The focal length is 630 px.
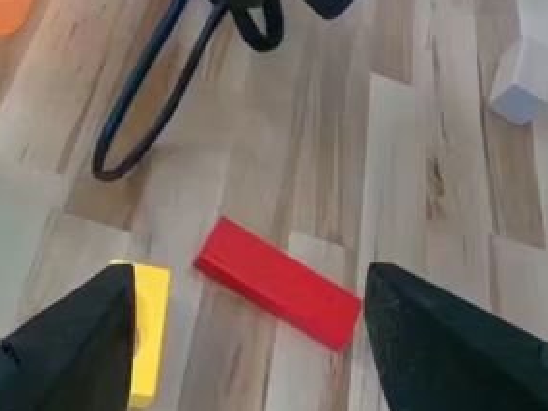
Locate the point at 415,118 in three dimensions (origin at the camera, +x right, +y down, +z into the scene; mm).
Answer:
(97, -61, 446)

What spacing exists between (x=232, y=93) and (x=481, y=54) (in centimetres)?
22.1

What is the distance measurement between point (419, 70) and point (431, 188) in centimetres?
10.1

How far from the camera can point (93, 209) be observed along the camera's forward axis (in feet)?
1.075

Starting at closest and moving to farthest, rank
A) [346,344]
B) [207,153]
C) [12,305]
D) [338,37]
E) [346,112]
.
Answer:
1. [12,305]
2. [346,344]
3. [207,153]
4. [346,112]
5. [338,37]

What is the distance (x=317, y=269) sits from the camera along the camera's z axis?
1.187 feet

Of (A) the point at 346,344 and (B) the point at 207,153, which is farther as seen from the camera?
(B) the point at 207,153

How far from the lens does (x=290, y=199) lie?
0.377 metres

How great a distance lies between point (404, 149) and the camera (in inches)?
16.87

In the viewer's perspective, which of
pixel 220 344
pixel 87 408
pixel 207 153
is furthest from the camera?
pixel 207 153

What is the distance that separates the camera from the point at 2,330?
283 millimetres

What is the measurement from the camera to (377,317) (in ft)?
0.342

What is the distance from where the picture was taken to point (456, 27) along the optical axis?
0.510 meters

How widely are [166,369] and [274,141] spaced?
158 millimetres

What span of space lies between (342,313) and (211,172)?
0.109 m

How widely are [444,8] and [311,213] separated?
243mm

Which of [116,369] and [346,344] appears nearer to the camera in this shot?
[116,369]

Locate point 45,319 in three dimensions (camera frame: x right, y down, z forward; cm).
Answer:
(-3.0, 1.5, 8.0)

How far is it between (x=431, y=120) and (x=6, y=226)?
0.293 metres

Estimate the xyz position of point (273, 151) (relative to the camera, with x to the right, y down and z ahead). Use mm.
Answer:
(-2, -34, 388)

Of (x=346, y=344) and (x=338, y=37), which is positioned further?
(x=338, y=37)

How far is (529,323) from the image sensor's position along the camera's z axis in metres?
0.399

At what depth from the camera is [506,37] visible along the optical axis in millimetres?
526
